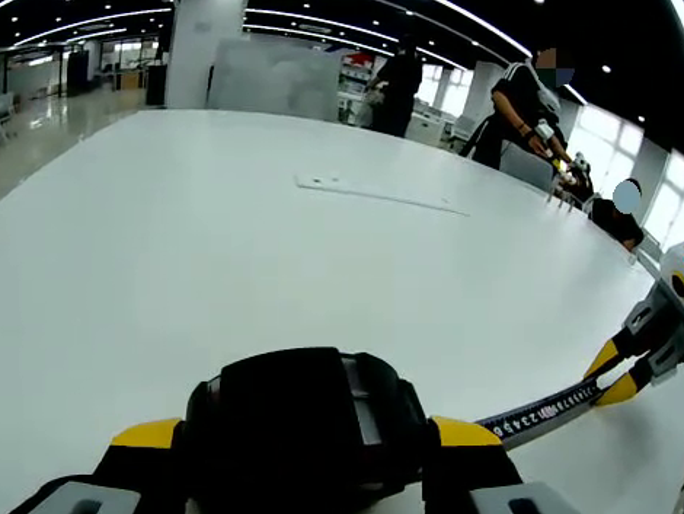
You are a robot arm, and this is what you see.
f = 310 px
Please report the distance between the lens and the point at (306, 255). (in meters)
Answer:
It's roughly 0.279 meters from the lens.
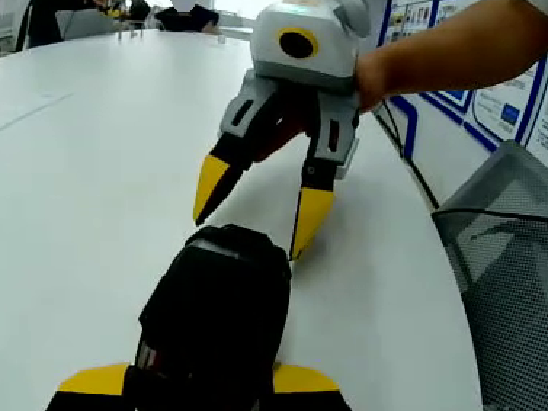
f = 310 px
Please report the distance between the lens and the point at (3, 67). (in meters)
Answer:
It's roughly 0.547 meters from the lens.
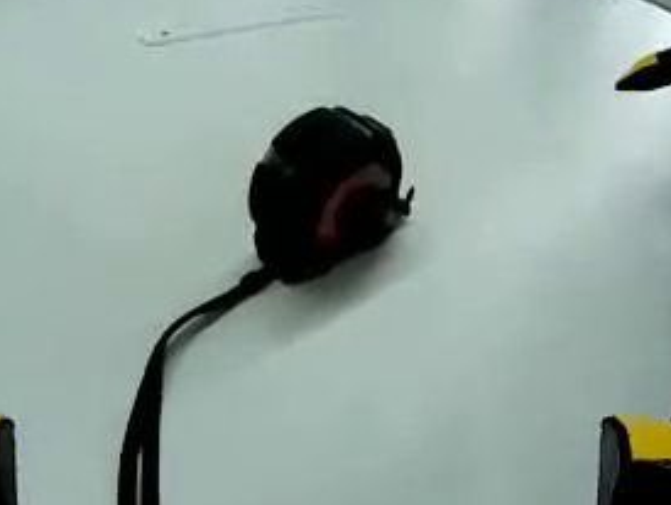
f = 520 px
Please report the distance between the lens and the point at (221, 368). (in meters)
Answer:
It's roughly 0.239 meters from the lens.
